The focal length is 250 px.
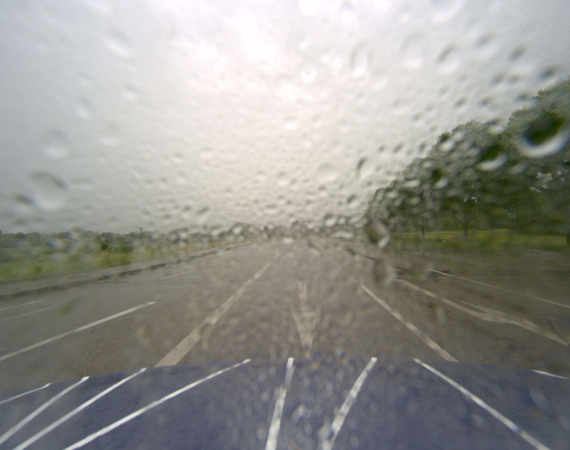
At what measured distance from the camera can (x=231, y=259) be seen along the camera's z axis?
1781 centimetres

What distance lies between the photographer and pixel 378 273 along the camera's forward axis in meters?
9.48

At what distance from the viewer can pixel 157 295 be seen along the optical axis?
25.1 feet

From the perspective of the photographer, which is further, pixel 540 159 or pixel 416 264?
pixel 540 159

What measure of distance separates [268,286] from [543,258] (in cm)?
1502

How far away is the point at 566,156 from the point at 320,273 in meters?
16.0

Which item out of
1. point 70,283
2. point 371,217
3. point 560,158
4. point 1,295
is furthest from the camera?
point 371,217

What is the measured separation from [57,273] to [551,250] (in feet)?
91.0

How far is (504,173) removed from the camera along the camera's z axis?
53.1ft

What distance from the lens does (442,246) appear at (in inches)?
776

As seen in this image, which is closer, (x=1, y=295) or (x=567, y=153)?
(x=1, y=295)

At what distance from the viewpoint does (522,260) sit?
12.9 metres

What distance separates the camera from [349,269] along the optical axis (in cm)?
1068

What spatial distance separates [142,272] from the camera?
43.0 ft

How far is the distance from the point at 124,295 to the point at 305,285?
18.8 ft

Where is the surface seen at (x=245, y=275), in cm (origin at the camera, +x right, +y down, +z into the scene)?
(-164, 214, 1026)

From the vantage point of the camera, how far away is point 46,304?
24.0ft

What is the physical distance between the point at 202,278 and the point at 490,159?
67.3ft

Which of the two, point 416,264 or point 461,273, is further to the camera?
point 416,264

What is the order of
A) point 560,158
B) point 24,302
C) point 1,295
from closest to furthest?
point 24,302, point 1,295, point 560,158

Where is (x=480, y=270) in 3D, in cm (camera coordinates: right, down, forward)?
(783, 183, 955)

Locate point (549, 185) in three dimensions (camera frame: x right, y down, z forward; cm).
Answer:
(1898, -280, 1722)

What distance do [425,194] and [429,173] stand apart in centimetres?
282
